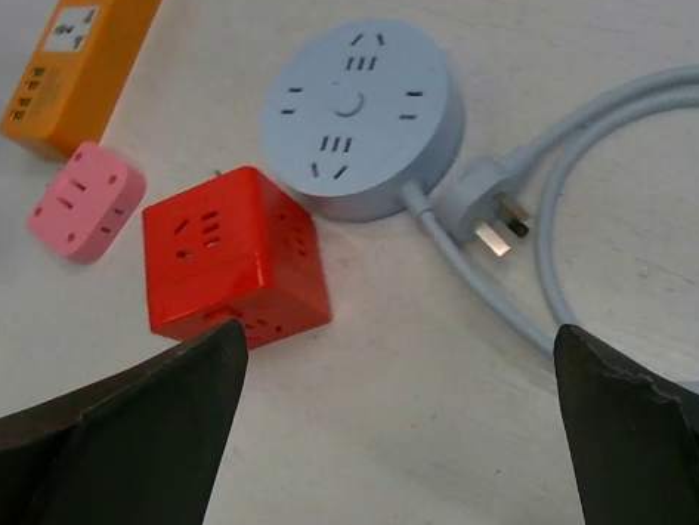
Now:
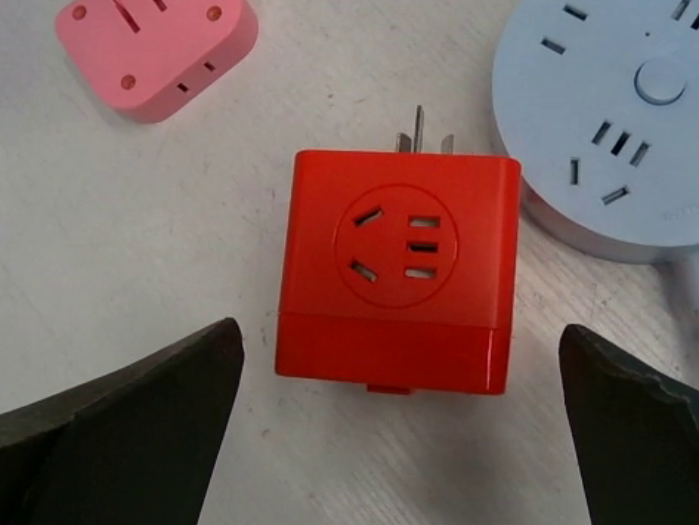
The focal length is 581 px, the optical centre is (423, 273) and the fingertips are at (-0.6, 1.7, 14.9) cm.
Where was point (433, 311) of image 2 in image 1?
[222, 257]
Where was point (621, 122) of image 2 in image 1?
[333, 133]
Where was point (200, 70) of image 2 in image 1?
[112, 215]
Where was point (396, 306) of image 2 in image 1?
[203, 264]
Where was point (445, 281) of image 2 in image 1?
[224, 240]
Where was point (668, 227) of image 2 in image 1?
[373, 174]
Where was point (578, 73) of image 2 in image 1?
[304, 119]
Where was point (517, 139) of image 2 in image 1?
[282, 167]
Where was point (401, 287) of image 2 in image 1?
[204, 254]
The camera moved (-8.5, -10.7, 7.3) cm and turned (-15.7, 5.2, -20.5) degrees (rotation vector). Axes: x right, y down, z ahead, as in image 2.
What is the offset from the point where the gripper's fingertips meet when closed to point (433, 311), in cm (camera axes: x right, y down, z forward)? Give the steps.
Match in image 1: (222, 257)
Lens distortion: small
Corrected for the turn = (222, 257) rotated by (15.7, -5.2, 20.5) degrees = (197, 3)
Disparity in y = 3 - 311 = -308 px
Pixels from centre = 3 - 273 = -270 px
Depth = (focal length · move down - pixels from centre · move ahead) / disparity = (581 · (-10.7) - (-270) · 7.3) / (-308) = (-6216.7 - (-1971)) / (-308) = -4245.7 / (-308) = 13.8 cm
Right of the camera = (x - centre x) · depth / focal length = (433 - 423) · 13.8 / 581 = 0.2 cm
Down from the camera = (y - centre y) · depth / focal length = (311 - 273) · 13.8 / 581 = 0.9 cm
Offset = (right, down, depth) - fingertips = (0.2, 0.9, 13.8) - (-0.6, 1.7, 14.9) = (0.8, -0.8, -1.1) cm
Between the fingers? maybe
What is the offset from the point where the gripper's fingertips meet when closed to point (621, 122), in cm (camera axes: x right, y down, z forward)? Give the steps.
Match in image 1: (333, 133)
Lens distortion: small
Corrected for the turn = (333, 133) rotated by (15.7, -5.2, 20.5) degrees = (358, -90)
Disparity in x = 358 - 621 = -263 px
Pixels from centre = 358 - 423 = -65 px
Depth = (focal length · move right - pixels from centre · move ahead) / disparity = (581 · (-8.5) - (-65) · 7.3) / (-263) = (-4938.5 - (-474.5)) / (-263) = -4464 / (-263) = 17.0 cm
Right of the camera = (x - centre x) · depth / focal length = (621 - 423) · 17.0 / 581 = 5.8 cm
Down from the camera = (y - centre y) · depth / focal length = (122 - 273) · 17.0 / 581 = -4.4 cm
Offset = (right, down, depth) - fingertips = (5.8, -4.4, 17.0) - (-0.6, 1.7, 14.9) = (6.4, -6.1, 2.1) cm
Between the fingers? no
